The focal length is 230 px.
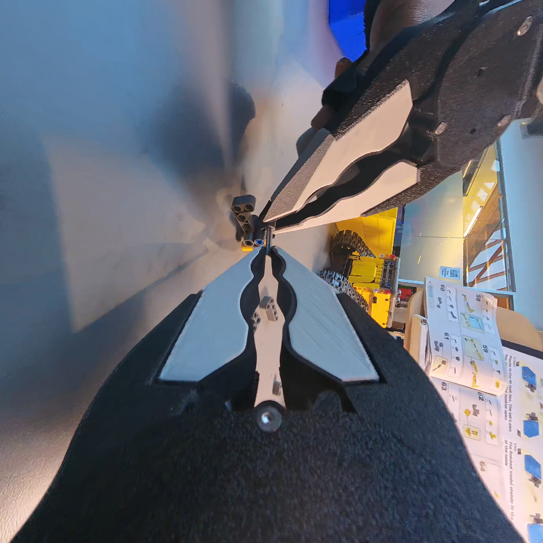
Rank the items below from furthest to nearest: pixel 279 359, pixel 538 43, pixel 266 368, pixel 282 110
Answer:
pixel 279 359, pixel 266 368, pixel 282 110, pixel 538 43

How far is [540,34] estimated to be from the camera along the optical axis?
0.106 meters

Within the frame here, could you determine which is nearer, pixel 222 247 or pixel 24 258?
pixel 24 258

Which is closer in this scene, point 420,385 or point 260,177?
point 420,385

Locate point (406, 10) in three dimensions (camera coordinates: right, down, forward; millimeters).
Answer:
(72, -139, 122)

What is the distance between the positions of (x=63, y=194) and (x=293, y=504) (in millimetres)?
109

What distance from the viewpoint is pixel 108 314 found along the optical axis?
0.315 feet

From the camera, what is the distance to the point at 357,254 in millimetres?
433

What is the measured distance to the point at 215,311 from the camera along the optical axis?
8.6 cm

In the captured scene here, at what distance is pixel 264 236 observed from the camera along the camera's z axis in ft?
0.516

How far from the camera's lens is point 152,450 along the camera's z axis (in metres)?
0.046

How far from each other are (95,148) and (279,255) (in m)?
0.088

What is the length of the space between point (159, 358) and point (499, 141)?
6.634 metres

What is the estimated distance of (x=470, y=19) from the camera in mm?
99

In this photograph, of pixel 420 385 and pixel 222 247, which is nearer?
pixel 420 385

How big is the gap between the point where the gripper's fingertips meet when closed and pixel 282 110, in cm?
14.4

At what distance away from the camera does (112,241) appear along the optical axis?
0.094m

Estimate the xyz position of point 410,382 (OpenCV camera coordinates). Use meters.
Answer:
(0.039, 0.031, 0.063)

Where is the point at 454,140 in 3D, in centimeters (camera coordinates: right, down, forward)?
(10.7, -7.7, 13.3)

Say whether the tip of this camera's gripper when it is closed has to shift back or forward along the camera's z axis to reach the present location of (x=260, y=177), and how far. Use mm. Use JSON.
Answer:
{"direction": "forward", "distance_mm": 36}

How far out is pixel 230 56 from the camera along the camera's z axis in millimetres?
142

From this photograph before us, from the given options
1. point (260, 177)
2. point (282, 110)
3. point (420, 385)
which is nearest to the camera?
point (420, 385)

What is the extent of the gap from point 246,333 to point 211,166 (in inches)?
4.28

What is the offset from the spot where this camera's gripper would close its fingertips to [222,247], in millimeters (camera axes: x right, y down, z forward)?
(-34, -2, 3)

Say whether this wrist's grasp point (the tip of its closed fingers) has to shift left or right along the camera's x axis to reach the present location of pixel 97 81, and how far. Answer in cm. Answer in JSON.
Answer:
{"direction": "left", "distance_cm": 6.4}

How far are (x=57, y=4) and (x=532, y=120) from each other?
267.09 inches

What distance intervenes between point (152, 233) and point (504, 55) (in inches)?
7.39
